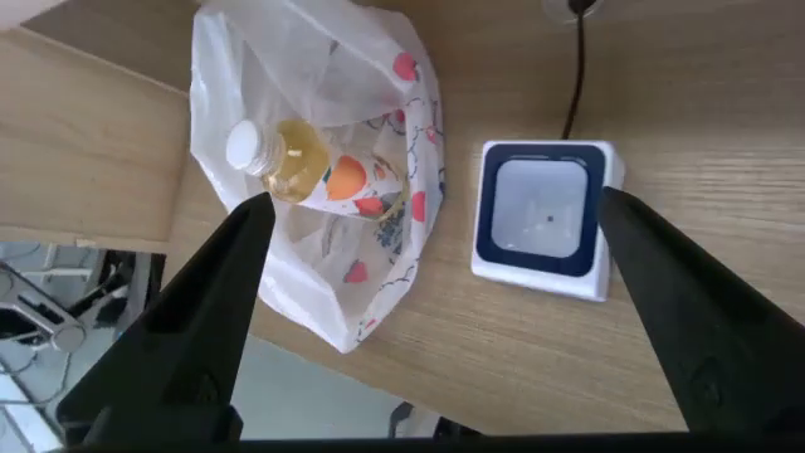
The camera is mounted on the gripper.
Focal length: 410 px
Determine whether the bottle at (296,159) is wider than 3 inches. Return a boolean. False
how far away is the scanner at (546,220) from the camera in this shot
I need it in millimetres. Close to 287 millimetres.
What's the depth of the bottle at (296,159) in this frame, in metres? About 0.320 metres from the camera.
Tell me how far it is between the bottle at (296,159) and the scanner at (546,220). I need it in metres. It comes to 0.192 metres.
